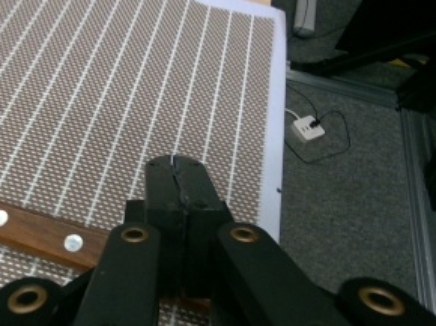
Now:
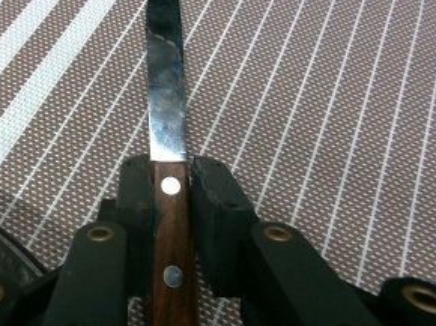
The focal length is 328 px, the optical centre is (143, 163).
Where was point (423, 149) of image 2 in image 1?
[233, 149]
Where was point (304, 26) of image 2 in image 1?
[127, 60]
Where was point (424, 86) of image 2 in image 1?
[232, 95]
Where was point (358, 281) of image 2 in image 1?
hidden
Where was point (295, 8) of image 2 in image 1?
[118, 46]
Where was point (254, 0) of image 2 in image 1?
[82, 45]
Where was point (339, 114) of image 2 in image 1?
[158, 132]
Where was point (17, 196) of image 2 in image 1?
out of view
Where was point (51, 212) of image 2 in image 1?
out of view
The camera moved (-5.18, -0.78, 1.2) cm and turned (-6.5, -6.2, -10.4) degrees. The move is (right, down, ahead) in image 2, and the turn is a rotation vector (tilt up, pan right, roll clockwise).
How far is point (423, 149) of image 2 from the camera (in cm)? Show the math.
Same point in image 1: (233, 149)
Lens distortion: small
Without the rotation = (233, 149) rotated by (6.5, 6.2, 10.4) degrees = (278, 131)
Disparity in x = 278 - 423 = -145 px
Pixels from centre = 278 - 143 = 135 px
Depth = (focal length * move right - pixels from centre * move ahead) / disparity = (328 * (-5.18) - 135 * 1.2) / (-145) = (-1699.04 - 162) / (-145) = -1861.04 / (-145) = 12.8 cm
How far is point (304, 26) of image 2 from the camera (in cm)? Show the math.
Same point in image 1: (127, 60)
Lens distortion: small
Without the rotation = (127, 60) rotated by (6.5, 6.2, 10.4) degrees = (186, 19)
Disparity in x = 186 - 304 = -118 px
Pixels from centre = 186 - 143 = 43 px
Depth = (focal length * move right - pixels from centre * move ahead) / disparity = (328 * (-5.18) - 43 * 1.2) / (-118) = (-1699.04 - 51.6) / (-118) = -1750.64 / (-118) = 14.8 cm
